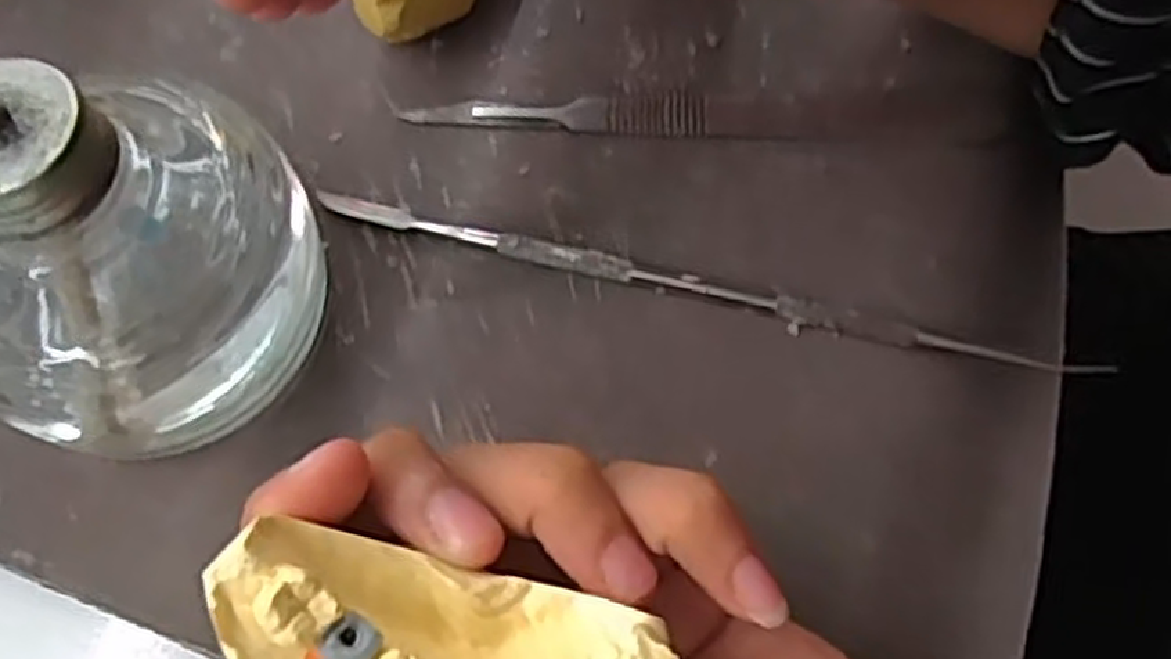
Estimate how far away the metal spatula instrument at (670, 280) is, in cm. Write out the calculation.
Endpoints: (316, 201), (1091, 375)
Actual span ≈ 17.5 cm
Apparent span = √((1091 − 316)² + (375 − 201)²) = 794 px
Focal length ≈ 1110 px
Depth = focal length × actual span / apparent span = 1110 × 17.5 / 794 = 24.5 cm
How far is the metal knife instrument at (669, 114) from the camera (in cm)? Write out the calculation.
Endpoints: (396, 111), (1012, 111)
Actual span ≈ 14.5 cm
Apparent span = 1012 − 396 = 616 px
Depth = focal length × actual span / apparent span = 1110 × 14.5 / 616 = 26.1 cm
